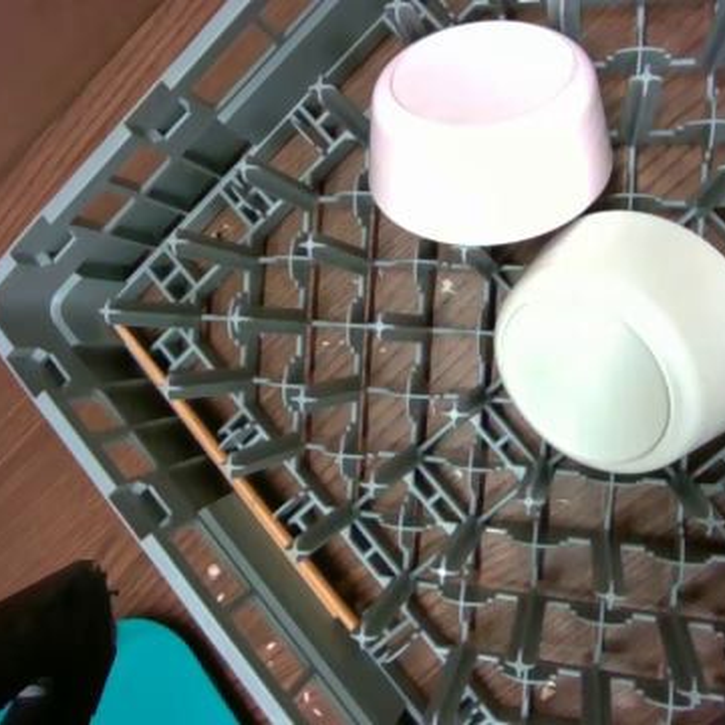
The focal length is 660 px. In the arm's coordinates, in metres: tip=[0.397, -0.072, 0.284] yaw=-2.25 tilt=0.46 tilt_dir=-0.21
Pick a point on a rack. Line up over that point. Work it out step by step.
Rack: pixel (385, 544)
Spot straight below the gripper: (523, 424)
Error right in the picture ≈ -0.087 m
Error up in the picture ≈ -0.085 m
Picture right, in the arm's axes = (cos(yaw), sin(yaw)) = (cos(-2.25), sin(-2.25)) = (-0.628, -0.778)
Picture up, in the arm's axes = (-sin(yaw), cos(yaw)) = (0.778, -0.628)
Move = error right × picture right + error up × picture up = -0.087 × (-0.628, -0.778) + (-0.085) × (0.778, -0.628) = (-0.011, 0.121) m
New position = tip + move = (0.397, -0.072) + (-0.011, 0.121) = (0.386, 0.049) m
Length of the move = √((-0.011)² + 0.121²) = 0.121 m
Lined up already (within 0.02 m)? 0.121 ≥ 0.02, so no
